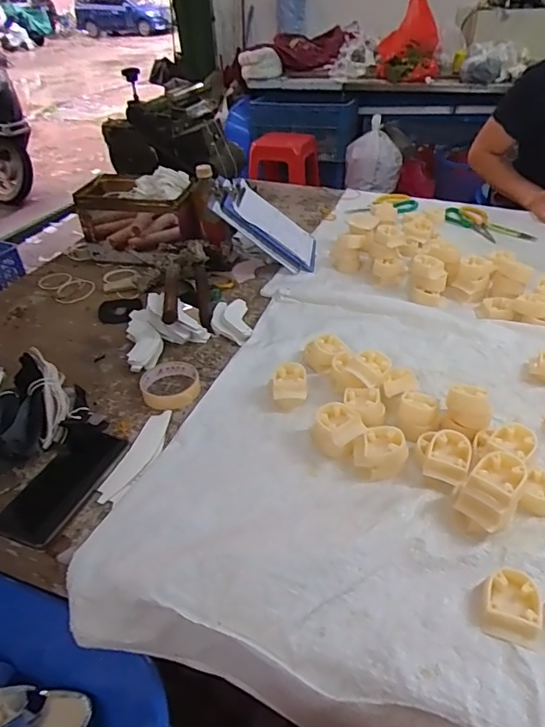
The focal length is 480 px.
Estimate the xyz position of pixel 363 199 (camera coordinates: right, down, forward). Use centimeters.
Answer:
(24.8, -44.9, 130.1)

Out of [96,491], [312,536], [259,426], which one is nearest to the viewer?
[312,536]

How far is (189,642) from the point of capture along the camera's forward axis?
45.8 centimetres

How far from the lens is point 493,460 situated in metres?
0.51

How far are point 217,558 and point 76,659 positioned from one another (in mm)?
256

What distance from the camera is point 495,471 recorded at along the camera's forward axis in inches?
19.76

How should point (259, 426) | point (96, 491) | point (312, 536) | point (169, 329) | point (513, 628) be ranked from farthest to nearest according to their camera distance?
point (169, 329)
point (259, 426)
point (96, 491)
point (312, 536)
point (513, 628)

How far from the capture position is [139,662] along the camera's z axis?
0.51 meters

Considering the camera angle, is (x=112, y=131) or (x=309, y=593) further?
(x=112, y=131)

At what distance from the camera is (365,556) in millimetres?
475

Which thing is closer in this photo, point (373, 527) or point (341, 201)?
point (373, 527)

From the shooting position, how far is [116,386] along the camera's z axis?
0.71m

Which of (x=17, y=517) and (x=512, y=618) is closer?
(x=512, y=618)

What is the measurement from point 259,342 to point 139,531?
0.36 metres

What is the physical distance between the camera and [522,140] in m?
1.27

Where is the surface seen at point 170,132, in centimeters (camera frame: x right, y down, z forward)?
(-23.9, -54.1, 111.3)

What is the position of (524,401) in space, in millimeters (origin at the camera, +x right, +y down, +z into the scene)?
(352, 53, 663)

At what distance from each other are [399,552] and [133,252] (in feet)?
2.66

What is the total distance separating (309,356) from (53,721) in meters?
0.55

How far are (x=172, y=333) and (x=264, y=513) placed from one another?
1.246 ft

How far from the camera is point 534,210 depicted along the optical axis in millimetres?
1227

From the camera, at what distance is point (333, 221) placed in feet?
4.01

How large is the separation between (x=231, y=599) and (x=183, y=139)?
1030 millimetres
